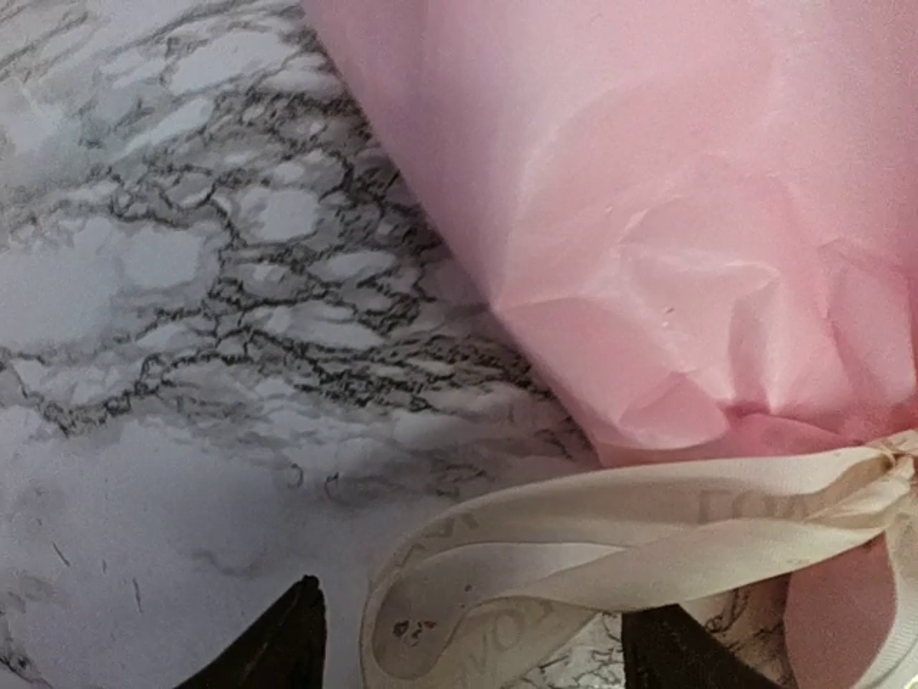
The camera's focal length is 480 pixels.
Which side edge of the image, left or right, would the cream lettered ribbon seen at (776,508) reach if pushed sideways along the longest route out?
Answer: left
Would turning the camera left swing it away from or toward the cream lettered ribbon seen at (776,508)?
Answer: away from
